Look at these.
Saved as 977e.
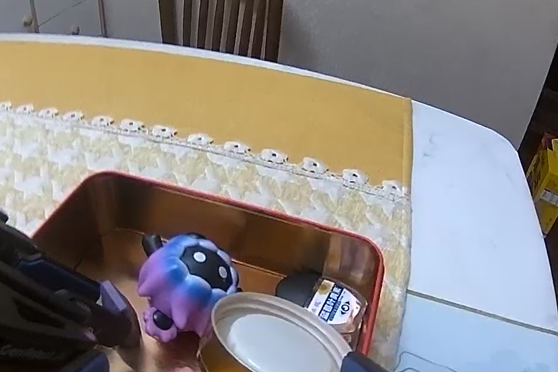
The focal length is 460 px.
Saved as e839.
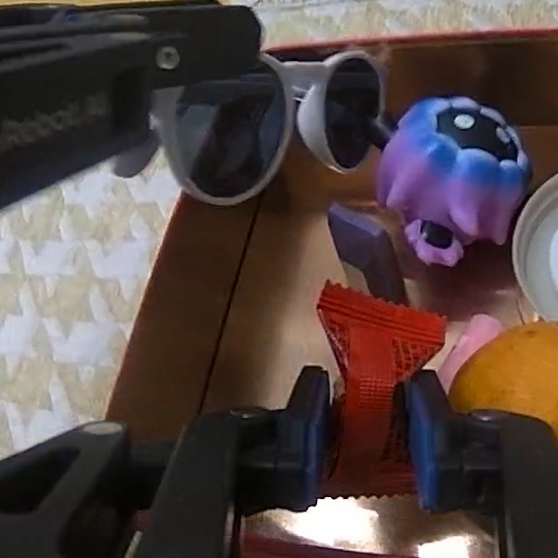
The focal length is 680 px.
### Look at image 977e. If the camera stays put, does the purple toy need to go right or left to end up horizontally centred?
right

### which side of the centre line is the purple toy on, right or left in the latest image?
right

